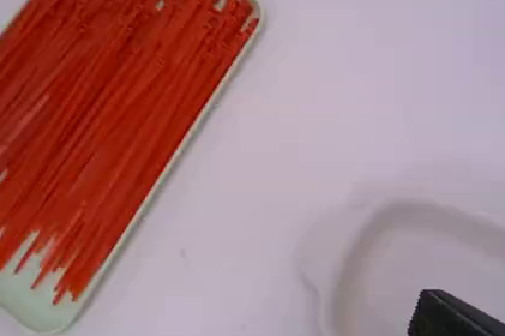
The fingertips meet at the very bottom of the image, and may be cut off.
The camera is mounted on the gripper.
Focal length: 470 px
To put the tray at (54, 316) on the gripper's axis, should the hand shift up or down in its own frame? Down.
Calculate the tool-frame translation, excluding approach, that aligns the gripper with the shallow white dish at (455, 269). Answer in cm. 20.0 cm right, 16.1 cm down.
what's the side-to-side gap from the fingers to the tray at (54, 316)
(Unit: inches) 4.4 in left.
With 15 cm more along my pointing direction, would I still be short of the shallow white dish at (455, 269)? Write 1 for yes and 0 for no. 1
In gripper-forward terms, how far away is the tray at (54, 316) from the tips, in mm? 226 mm.
